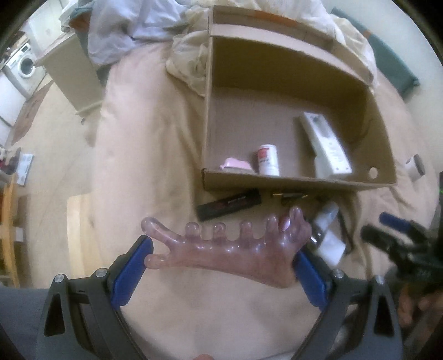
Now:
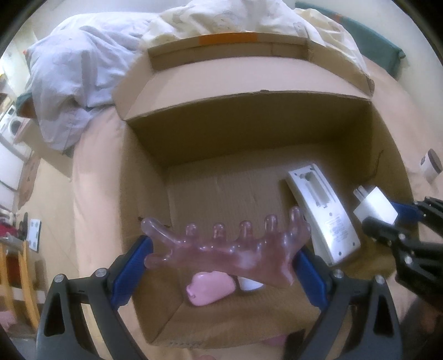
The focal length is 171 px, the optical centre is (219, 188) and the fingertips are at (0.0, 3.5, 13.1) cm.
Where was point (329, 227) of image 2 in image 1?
[330, 150]
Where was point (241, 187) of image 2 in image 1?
[268, 113]
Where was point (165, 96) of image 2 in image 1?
[238, 33]
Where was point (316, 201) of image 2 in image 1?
[321, 134]
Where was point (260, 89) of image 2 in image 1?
[299, 50]
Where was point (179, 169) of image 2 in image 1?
[222, 90]
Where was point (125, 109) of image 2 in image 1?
[209, 29]
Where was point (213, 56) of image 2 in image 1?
[261, 27]
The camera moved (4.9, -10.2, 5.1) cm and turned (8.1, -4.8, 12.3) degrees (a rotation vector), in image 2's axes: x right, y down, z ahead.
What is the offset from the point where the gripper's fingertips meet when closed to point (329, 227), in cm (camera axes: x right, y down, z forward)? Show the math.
Match in image 1: (330, 150)
Lens distortion: too large to triangulate
Estimated depth: about 15.0 cm
Right of the camera: about 11.6 cm
Down from the camera: about 4.2 cm
From the fingertips = (right, down, depth) - fingertips = (11.6, 4.2, 15.0) - (0.0, 3.5, 13.1) = (11.6, 0.7, 1.9) cm
Would closing now pinch that exact spot? no
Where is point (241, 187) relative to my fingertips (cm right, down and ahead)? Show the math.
Match in image 1: (268, 113)
Lens distortion: too large to triangulate
Estimated depth: about 20.9 cm
Right of the camera = (x - centre x) * depth / focal length = (241 - 219) * 20.9 / 171 = 2.7 cm
Down from the camera = (y - centre y) * depth / focal length = (187 - 188) * 20.9 / 171 = -0.1 cm
From the fingertips = (right, down, depth) - fingertips = (2.7, -0.1, 20.9) - (0.0, 3.5, 13.1) = (2.7, -3.6, 7.8) cm
Would closing now pinch that exact spot? no
